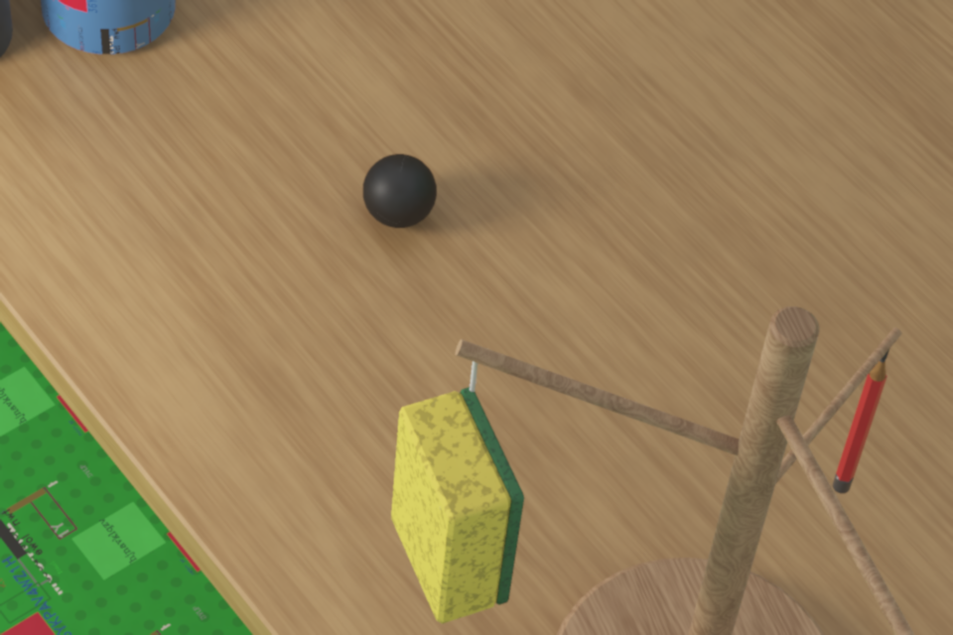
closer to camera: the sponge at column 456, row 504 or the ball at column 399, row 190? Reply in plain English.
The sponge at column 456, row 504 and the ball at column 399, row 190 differ in depth, and the closer of them is the sponge.
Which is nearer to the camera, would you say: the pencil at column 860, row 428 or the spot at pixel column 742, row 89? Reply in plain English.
Measured from the camera, the closer of the pencil at column 860, row 428 and the spot at pixel column 742, row 89 is the pencil at column 860, row 428.
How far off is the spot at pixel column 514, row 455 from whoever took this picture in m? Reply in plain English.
By my estimate, the spot at pixel column 514, row 455 is 1.5 m from the camera.
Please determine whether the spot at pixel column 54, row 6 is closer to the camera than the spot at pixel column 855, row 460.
no
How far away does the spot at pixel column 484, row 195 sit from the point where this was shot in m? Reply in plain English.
The spot at pixel column 484, row 195 lies at roughly 1.6 m from the camera.
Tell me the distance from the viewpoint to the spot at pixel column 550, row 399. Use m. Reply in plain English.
The estimated depth of the spot at pixel column 550, row 399 from the camera is 1.5 m.
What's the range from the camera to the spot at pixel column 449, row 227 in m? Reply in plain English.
The camera is separated from the spot at pixel column 449, row 227 by 1.6 m.
